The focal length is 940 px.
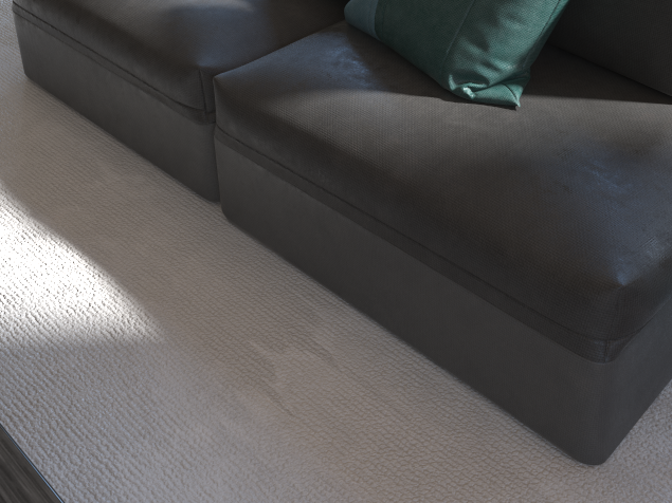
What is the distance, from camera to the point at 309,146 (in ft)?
5.78

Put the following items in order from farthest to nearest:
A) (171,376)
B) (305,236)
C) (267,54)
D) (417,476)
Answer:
(267,54), (305,236), (171,376), (417,476)

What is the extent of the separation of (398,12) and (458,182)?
426mm

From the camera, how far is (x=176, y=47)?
2.09 metres

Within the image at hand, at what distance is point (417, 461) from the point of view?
5.12 ft

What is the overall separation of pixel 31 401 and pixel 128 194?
672mm

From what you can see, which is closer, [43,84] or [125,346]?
[125,346]

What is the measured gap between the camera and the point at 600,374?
142 cm

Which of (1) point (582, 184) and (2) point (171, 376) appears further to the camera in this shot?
(2) point (171, 376)

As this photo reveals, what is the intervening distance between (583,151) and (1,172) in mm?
1491

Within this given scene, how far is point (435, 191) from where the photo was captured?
1.58 metres

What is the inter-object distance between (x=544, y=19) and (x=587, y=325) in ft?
1.96

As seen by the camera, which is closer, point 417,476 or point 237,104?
point 417,476

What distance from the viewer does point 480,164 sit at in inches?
62.1

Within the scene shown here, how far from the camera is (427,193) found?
1.59 m

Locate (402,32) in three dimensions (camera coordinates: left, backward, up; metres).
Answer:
(-0.13, -1.80, 0.42)

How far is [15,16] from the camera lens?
2630 mm

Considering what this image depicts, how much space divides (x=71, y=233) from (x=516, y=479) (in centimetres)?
116

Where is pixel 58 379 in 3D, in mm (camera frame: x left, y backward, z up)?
(516, -1758, -239)

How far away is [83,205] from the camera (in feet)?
7.31

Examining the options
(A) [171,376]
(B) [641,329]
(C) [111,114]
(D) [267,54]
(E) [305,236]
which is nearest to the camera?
(B) [641,329]

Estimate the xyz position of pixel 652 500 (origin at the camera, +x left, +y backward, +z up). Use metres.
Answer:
(-0.50, -1.47, -0.39)

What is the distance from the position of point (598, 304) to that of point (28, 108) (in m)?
1.84
